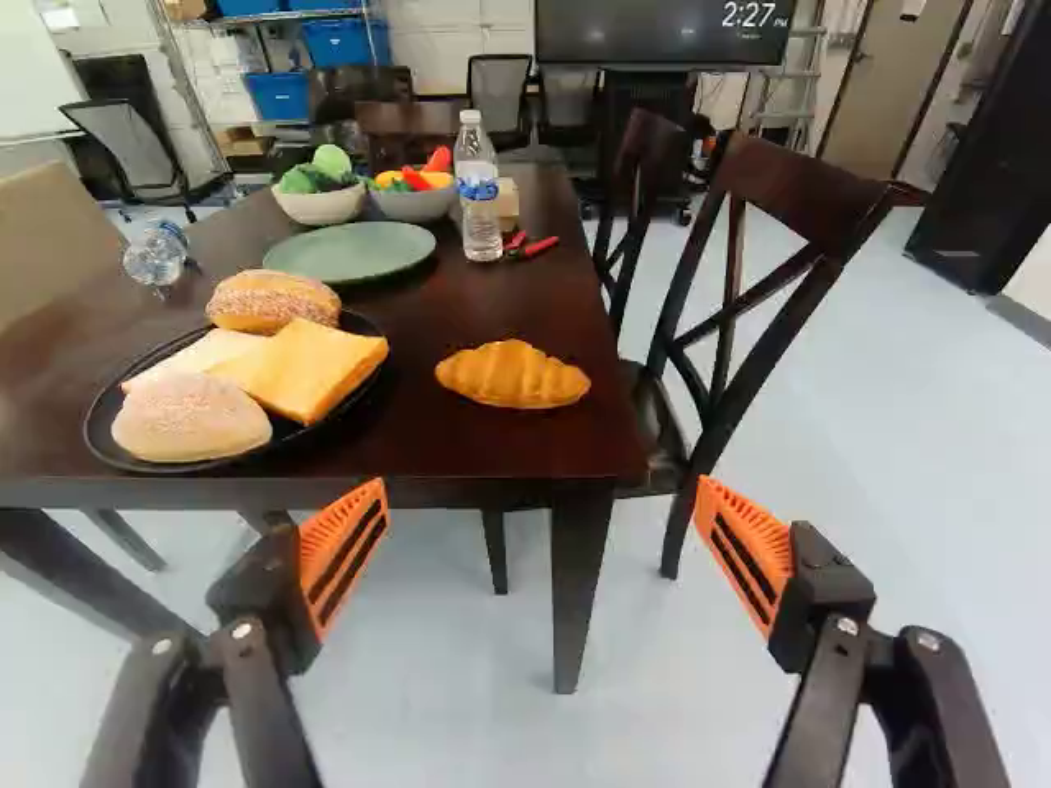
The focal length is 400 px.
Prompt: To move the black plate @ column 107, row 403 toward the middle of the image, do I slide it right or left?
Response: right

Prompt: Rotating the picture 90 degrees counterclockwise, which would sit farther left, the bottle @ column 472, row 156 or the ridged golden croissant?
Response: the bottle

Prompt: Suppose a toy car drives from the green plate @ column 367, row 250 straight to the photo's left side. Does it have to cross the middle of the photo?
Response: no

Prompt: At a constant speed, which of the bottle @ column 472, row 156 or the ridged golden croissant would the camera reach later if heading straight for it?
Response: the bottle

